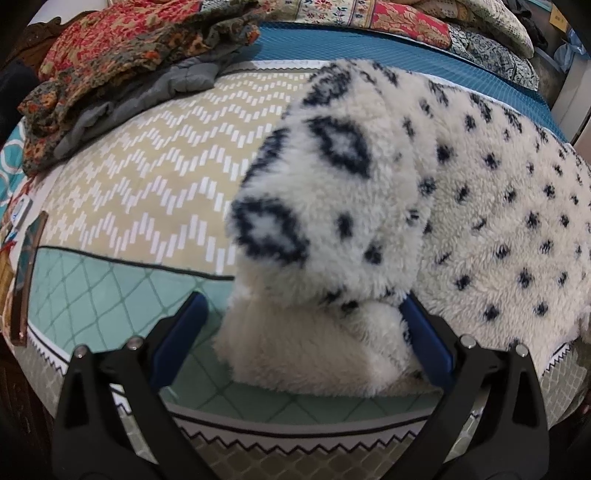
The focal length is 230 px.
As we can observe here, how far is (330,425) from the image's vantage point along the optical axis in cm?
7.2

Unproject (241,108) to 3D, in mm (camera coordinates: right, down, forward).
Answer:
(-53, -117, 185)

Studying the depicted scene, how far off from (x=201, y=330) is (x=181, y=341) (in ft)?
0.070

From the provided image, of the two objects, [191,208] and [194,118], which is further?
[194,118]

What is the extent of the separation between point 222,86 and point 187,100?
0.148 feet

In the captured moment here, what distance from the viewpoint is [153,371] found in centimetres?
5.3

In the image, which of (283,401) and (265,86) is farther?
(265,86)

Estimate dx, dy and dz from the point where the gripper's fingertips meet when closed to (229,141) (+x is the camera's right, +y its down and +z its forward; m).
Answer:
(-0.052, -0.106, 0.028)

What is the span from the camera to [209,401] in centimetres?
7.7

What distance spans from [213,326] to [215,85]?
0.256 m

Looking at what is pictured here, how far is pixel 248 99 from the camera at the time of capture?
7.67 inches

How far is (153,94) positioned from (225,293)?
0.227m

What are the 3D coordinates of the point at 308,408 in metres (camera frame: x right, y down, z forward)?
(0.005, 0.076, 0.078)

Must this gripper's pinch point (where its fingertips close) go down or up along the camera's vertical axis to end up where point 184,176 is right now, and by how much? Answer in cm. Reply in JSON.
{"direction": "up", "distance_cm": 7.5}

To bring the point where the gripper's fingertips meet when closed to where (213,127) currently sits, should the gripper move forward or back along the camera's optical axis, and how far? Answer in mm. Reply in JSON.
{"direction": "forward", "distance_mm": 39}

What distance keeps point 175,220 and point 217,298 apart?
5.6 cm

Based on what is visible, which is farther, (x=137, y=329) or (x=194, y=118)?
(x=194, y=118)

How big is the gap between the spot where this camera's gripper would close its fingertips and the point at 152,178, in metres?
0.131

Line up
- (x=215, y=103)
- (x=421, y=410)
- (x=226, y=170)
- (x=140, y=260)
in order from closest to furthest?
(x=421, y=410) → (x=140, y=260) → (x=226, y=170) → (x=215, y=103)

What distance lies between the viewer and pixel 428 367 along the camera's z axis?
0.064 metres

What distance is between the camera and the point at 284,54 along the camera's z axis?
0.891 feet

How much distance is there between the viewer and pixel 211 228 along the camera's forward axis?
12.2 centimetres

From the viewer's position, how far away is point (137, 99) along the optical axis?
6.73 inches

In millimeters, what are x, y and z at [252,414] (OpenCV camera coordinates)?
(-20, 79, 75)

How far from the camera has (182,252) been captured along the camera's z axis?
0.374ft

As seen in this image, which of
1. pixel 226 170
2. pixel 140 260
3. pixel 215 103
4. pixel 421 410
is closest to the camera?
pixel 421 410

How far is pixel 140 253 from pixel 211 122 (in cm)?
12.7
